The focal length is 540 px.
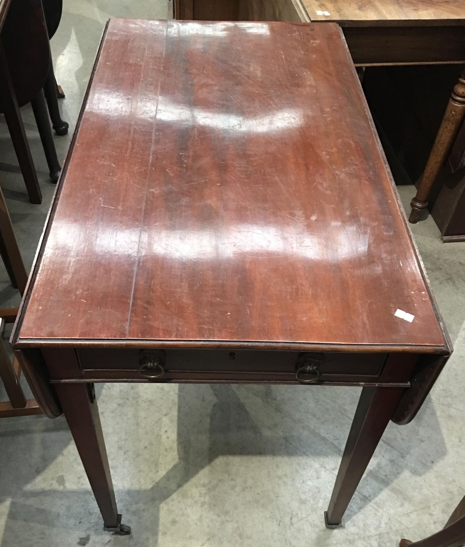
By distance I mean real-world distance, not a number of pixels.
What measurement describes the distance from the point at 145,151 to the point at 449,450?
124 centimetres

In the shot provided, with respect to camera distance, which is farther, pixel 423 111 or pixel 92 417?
pixel 423 111

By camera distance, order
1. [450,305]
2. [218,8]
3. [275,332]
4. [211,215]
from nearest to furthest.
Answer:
[275,332]
[211,215]
[450,305]
[218,8]

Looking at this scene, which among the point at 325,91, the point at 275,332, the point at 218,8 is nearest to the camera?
the point at 275,332

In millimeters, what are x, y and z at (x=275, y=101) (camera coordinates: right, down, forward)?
(106, -420, 1318)

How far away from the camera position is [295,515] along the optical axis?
146 centimetres

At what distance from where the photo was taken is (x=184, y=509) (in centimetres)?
146

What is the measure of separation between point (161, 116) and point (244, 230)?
16.2 inches

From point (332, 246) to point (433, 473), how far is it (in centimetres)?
93

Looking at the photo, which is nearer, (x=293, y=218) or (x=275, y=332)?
(x=275, y=332)

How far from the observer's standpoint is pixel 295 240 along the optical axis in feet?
3.33

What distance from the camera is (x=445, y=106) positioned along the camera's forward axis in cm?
212

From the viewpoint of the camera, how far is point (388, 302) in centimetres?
92

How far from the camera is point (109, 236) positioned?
99 centimetres

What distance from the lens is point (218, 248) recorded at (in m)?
0.99

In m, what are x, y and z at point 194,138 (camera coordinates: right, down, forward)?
(-0.09, -0.30, 1.21)

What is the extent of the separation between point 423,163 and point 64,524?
194 cm

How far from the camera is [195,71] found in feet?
4.57

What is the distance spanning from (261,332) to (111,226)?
0.36 metres

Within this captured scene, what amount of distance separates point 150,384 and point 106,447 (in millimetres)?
249

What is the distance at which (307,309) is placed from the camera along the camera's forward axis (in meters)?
0.91

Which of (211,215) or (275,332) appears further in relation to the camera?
(211,215)

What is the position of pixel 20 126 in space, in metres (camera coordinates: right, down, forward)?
(-0.80, -0.56, 2.04)
